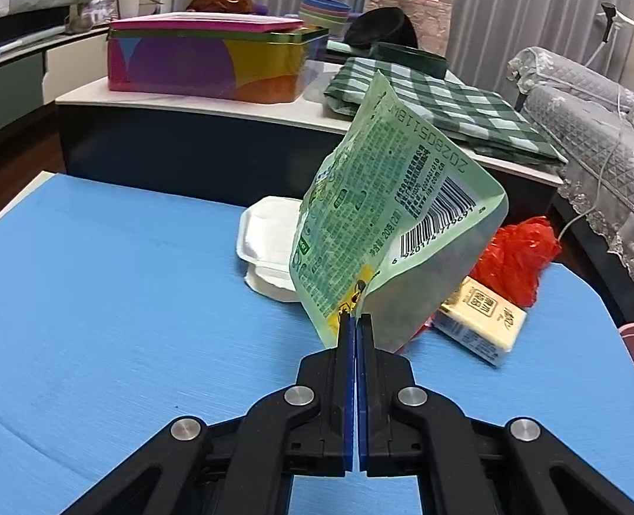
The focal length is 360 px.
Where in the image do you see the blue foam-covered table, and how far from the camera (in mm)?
[91, 321], 235 mm

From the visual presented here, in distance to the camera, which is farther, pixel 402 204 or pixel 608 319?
pixel 608 319

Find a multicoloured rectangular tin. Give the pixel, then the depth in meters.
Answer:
(215, 62), 0.320 meters

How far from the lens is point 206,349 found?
0.237 m

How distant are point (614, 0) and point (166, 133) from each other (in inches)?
102.75

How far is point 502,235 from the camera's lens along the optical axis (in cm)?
28.8

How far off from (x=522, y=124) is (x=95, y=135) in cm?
51.0

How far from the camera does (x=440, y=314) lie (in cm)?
26.1

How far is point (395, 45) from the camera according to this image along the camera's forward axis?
0.586 m

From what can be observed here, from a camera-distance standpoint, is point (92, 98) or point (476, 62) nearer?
point (92, 98)

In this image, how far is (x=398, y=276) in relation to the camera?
118 millimetres

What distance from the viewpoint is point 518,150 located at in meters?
0.311

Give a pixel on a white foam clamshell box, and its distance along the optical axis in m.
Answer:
[268,244], 0.284 m

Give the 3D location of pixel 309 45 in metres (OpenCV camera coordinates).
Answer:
(-0.014, -0.235, 0.356)

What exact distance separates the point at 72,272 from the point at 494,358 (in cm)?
35.4

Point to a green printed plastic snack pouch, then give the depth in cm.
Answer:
(386, 198), 12.9 cm

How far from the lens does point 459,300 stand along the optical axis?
10.38 inches

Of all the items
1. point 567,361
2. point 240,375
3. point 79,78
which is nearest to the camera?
point 240,375

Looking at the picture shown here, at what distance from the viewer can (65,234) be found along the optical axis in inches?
11.76

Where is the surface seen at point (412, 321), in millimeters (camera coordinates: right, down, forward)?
(35, 23, 128)

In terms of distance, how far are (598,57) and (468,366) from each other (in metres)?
2.327
